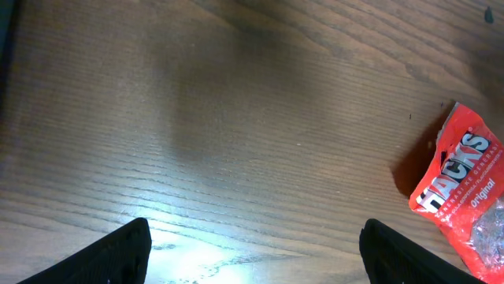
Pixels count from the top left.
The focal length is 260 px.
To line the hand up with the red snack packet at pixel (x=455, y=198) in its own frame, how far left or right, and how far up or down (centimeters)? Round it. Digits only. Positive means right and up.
[18, -7]
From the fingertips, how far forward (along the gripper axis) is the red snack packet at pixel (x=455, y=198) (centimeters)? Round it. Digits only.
11
